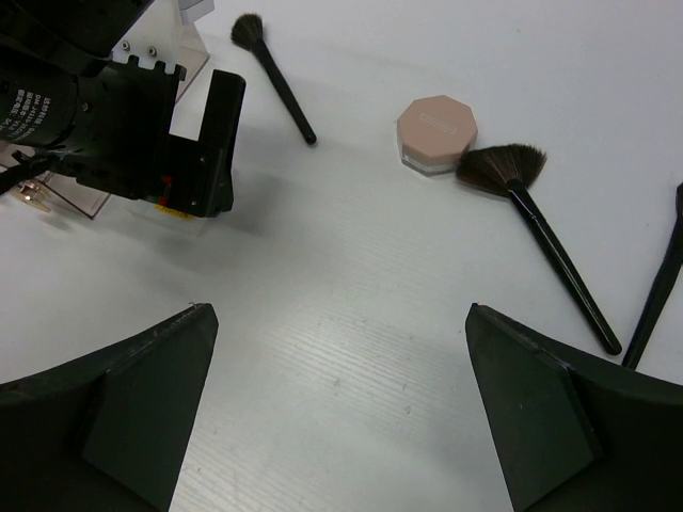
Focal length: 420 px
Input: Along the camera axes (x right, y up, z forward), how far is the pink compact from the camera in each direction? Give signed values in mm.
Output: (83, 103, 348)
